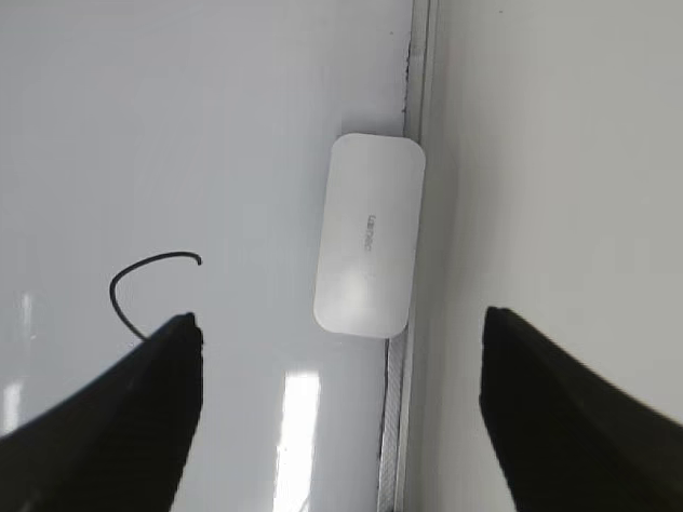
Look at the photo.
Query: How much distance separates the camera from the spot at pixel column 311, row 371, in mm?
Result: roughly 364 mm
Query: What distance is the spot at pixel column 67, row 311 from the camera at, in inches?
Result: roughly 15.0 in
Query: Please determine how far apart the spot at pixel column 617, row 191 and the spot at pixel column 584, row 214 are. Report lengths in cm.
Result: roughly 2.8 cm
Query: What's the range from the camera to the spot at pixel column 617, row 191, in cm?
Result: roughly 37.1 cm
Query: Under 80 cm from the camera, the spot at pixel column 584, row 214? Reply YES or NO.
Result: YES
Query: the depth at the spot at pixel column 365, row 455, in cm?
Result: roughly 35.9 cm
